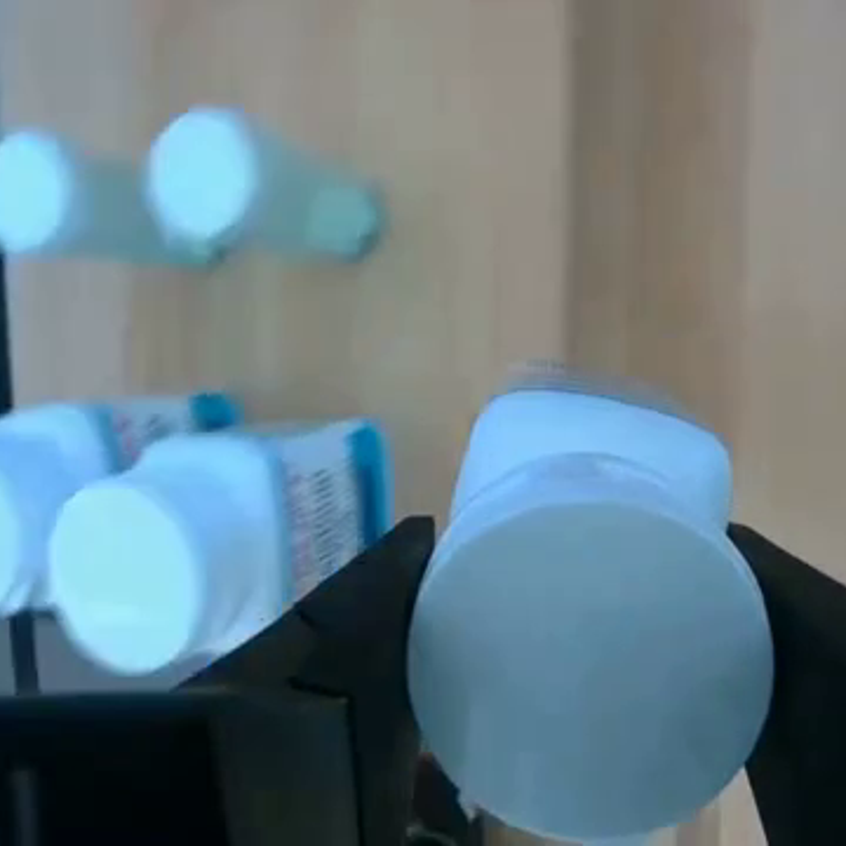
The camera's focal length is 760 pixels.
Q: To make the white bottle at column 203, row 539's bounding box enclose the white cap at column 588, row 635 as well, do you extend it on the left or right side?
A: Right.
Q: If the camera faces along -z, as in OpenGL, which would have the larger z coordinate, the white cap at column 588, row 635 or the white bottle at column 203, row 539?
A: The white cap.
Q: If tape were laid horizontally from the left edge of the picture, which would it reach using less tape, the white cap at column 588, row 635 or the white bottle at column 203, row 539?
A: The white bottle.
Q: With a depth crop keeping only points closer than some threshold, which of the white bottle at column 203, row 539 or the white cap at column 588, row 635 could be kept while the other is removed?
A: The white cap.
